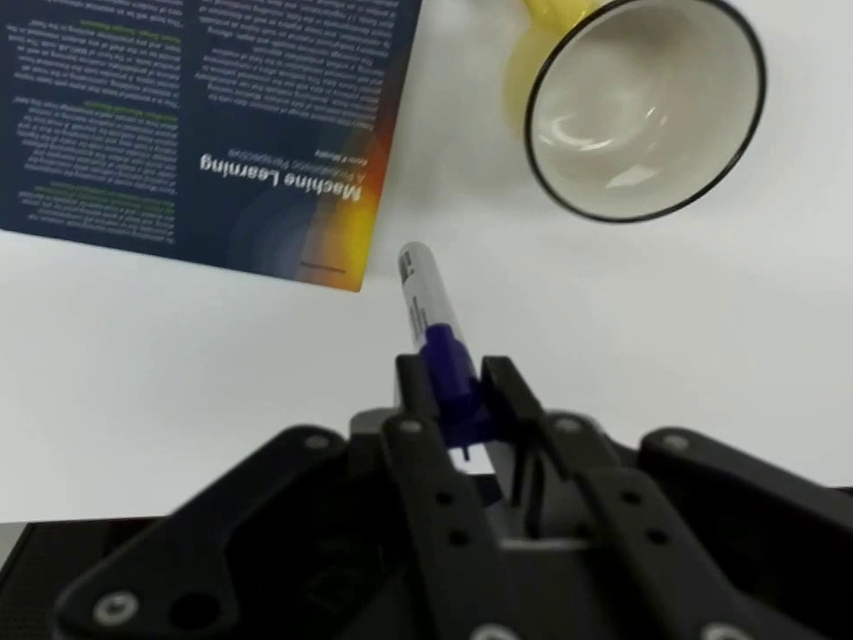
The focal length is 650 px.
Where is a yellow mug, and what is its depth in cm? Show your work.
Position in the image: (633, 72)
Opposite edges: (506, 111), (761, 111)
Apparent span = 761 - 506 = 255 px
Physical span ≈ 11.4 cm
Depth = focal length × physical span / apparent span = 650 × 11.4 / 255 = 29.1 cm
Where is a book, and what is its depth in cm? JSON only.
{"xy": [187, 116], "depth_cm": 32.2}
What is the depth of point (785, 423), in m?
0.46
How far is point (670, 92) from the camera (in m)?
0.30
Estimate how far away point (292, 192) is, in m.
0.34
